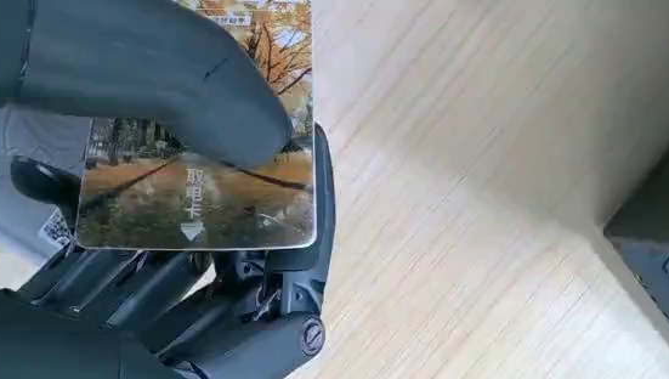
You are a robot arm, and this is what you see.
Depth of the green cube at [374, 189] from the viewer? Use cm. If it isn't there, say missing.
missing
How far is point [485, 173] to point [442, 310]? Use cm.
around 7.8 centimeters
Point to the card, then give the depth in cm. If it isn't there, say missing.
[193, 199], 11.6 centimeters
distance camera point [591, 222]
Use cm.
around 32.4 centimeters
